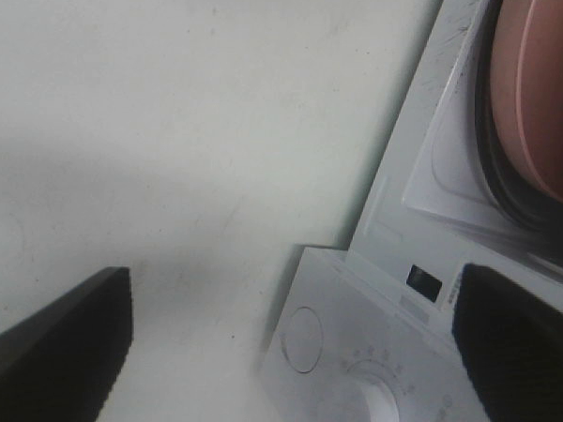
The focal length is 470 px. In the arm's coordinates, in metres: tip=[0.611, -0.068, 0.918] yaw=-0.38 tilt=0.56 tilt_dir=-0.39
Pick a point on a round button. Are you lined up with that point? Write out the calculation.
Round button: pixel (304, 338)
Where the gripper would land: (129, 146)
Error right in the picture ≈ 0.070 m
Error up in the picture ≈ -0.109 m
Picture right, in the arm's axes = (cos(yaw), sin(yaw)) = (cos(-0.38), sin(-0.38)) = (0.929, -0.371)
Picture up, in the arm's axes = (-sin(yaw), cos(yaw)) = (0.371, 0.929)
Move = error right * picture right + error up * picture up = 0.070 * (0.929, -0.371) + (-0.109) * (0.371, 0.929) = (0.025, -0.127) m
Goal = tip + move = (0.611, -0.068) + (0.025, -0.127) = (0.636, -0.195) m
Length of the move = sqrt(0.025^2 + (-0.127)^2) = 0.129 m
Lined up (within 0.02 m)? 0.129 >= 0.02, so no
